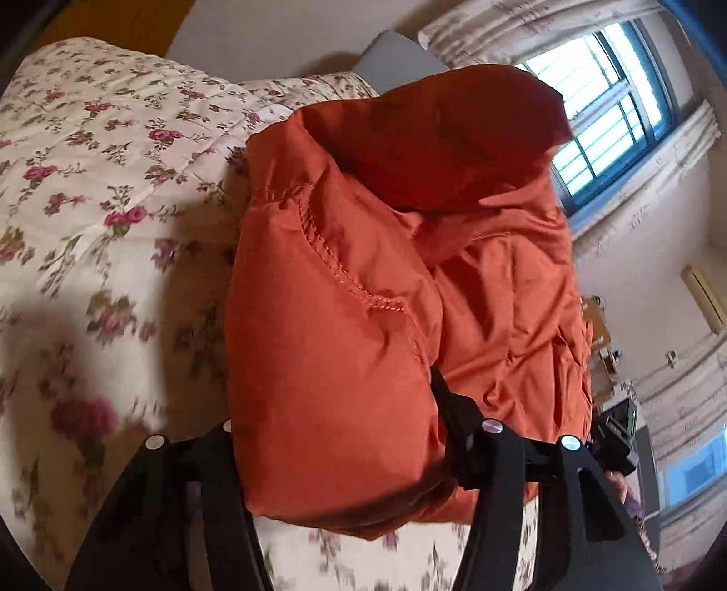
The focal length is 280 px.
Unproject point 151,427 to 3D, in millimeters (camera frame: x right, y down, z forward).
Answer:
(-80, 46, 75)

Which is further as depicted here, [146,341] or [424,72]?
[424,72]

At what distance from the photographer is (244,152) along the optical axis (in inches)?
7.99

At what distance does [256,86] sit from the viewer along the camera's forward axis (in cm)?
47.3

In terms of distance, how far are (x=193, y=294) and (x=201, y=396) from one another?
50mm

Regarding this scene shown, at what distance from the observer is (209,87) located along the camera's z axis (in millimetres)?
225

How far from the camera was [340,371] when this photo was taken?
0.240 feet

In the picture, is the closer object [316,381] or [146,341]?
[316,381]

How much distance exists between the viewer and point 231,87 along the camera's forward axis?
25.8cm

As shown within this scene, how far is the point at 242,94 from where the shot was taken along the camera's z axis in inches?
10.46

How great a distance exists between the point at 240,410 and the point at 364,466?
0.037 meters

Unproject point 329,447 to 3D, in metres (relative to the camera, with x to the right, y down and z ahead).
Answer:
(-0.009, 0.036, 0.064)

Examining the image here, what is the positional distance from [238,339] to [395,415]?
0.051 m

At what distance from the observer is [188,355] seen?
0.102 meters

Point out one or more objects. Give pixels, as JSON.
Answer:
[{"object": "orange puffy jacket", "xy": [386, 282]}, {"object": "bright window", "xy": [604, 113]}]

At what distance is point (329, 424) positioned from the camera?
2.61 inches

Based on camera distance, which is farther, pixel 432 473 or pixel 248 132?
pixel 248 132

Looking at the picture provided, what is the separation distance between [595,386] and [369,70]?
7.906ft
